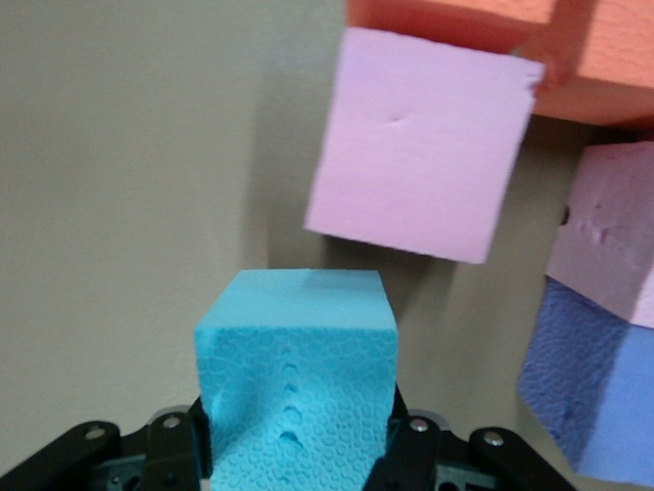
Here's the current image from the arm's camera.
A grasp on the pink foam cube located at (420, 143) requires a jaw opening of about 5.8 centimetres.
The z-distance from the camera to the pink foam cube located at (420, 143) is 12.1 centimetres.
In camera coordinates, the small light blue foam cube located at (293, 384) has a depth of 11.6 centimetres.
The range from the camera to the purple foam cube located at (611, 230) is 14.9 centimetres.
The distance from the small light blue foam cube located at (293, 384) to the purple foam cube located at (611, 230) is 13.0 centimetres.
